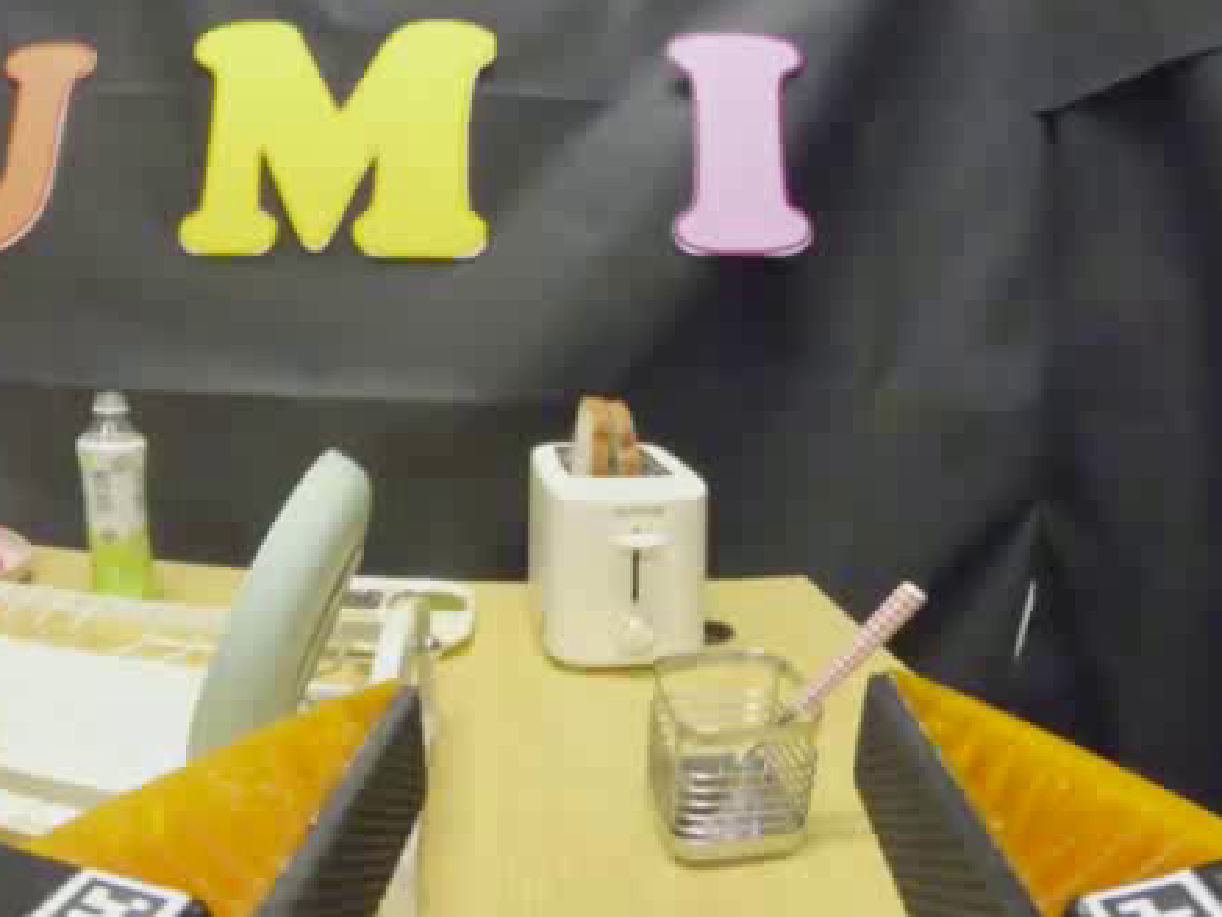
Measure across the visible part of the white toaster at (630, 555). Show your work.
Physical span ≈ 13.0 cm
Opposite edges: (531, 555), (704, 555)
Span in pixels = 704 − 531 = 173 px
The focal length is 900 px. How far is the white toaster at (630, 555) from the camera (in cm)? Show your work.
Depth = focal length × physical span ÷ span in pixels = 900 × 13.0 ÷ 173 = 67.6 cm
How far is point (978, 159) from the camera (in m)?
1.089
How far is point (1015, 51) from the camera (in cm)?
110.4
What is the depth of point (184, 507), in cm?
88.6
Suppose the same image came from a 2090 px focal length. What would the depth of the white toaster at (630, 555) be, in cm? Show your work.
Depth = focal length × physical span ÷ span in pixels = 2090 × 13.0 ÷ 173 = 157.1 cm
